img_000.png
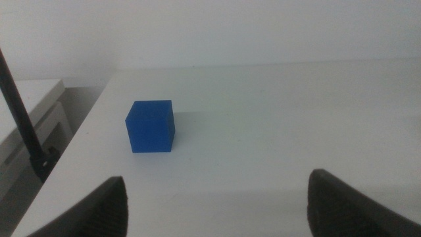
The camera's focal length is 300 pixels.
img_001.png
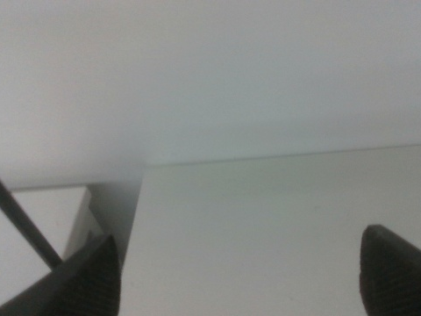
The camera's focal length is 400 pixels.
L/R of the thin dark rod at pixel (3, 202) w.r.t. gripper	Left.
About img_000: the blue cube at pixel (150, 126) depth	368 mm.
